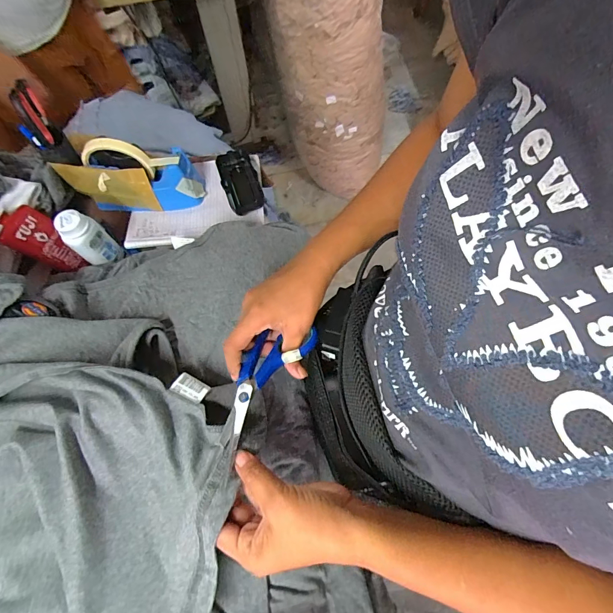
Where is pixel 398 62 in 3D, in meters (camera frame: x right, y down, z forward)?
(0.468, -1.240, 1.812)

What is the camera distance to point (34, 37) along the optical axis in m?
0.772

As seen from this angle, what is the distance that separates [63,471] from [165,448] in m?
0.085

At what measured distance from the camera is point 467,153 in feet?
0.616

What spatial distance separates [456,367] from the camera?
189mm

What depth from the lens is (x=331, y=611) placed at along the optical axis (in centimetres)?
33.4

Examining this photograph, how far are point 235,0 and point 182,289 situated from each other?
4.138 ft

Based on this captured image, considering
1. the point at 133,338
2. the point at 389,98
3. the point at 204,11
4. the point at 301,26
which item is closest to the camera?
the point at 133,338

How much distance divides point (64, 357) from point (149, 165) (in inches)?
11.21

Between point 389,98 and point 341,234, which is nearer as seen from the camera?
point 341,234

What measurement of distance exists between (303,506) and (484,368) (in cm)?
16.9

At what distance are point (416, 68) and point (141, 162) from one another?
188.9 centimetres

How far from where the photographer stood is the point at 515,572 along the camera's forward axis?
0.241 meters

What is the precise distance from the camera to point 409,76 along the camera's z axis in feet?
6.021

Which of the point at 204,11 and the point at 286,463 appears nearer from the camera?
the point at 286,463

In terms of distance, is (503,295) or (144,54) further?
(144,54)

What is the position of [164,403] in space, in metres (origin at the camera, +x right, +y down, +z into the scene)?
(-0.139, 0.094, 0.348)

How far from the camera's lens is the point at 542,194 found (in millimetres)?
154

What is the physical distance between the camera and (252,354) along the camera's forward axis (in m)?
0.361

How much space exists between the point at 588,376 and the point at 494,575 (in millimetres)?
187

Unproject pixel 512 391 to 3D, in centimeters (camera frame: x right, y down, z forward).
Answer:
(9.5, 3.9, 16.3)

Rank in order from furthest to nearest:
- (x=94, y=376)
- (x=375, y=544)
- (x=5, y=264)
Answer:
1. (x=5, y=264)
2. (x=94, y=376)
3. (x=375, y=544)

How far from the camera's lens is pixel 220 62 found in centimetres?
135.9
